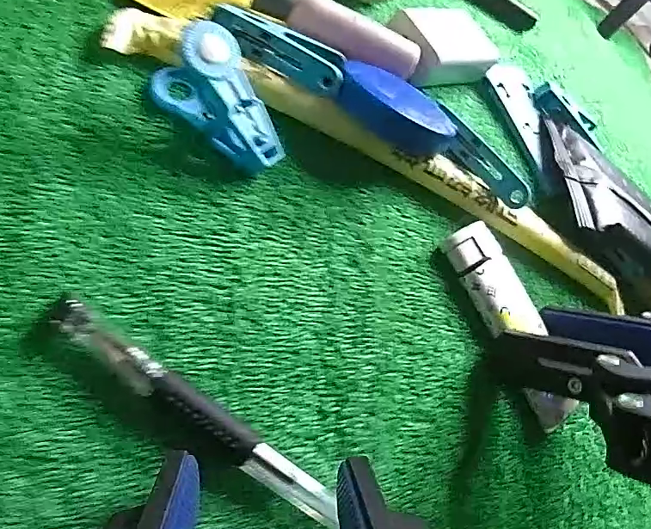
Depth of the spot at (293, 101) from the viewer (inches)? That's 7.1 in.
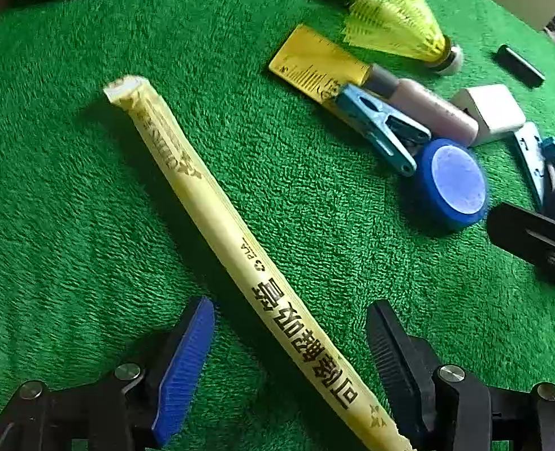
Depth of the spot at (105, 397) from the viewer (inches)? That's 2.6 in.
